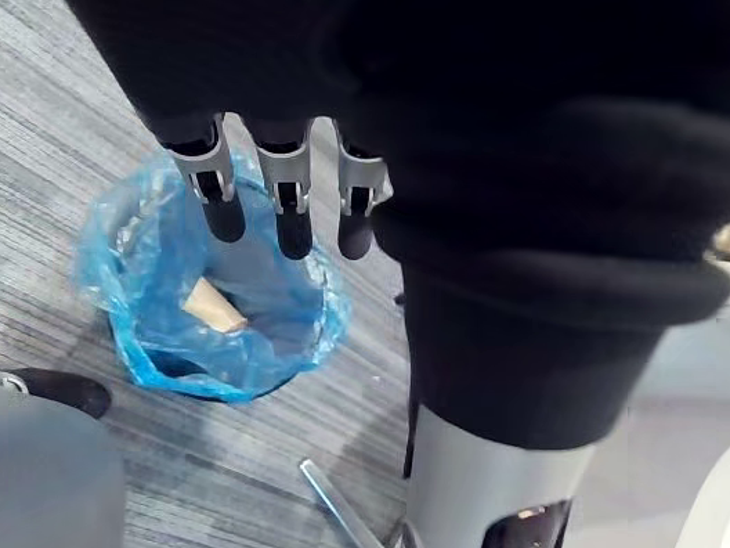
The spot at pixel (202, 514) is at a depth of 57 cm.
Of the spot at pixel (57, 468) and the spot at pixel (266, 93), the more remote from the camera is the spot at pixel (57, 468).
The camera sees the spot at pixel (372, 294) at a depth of 77 cm.
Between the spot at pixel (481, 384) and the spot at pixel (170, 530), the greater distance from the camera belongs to the spot at pixel (170, 530).
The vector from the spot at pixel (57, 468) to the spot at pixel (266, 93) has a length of 19 cm.
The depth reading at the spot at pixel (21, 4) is 55 cm.
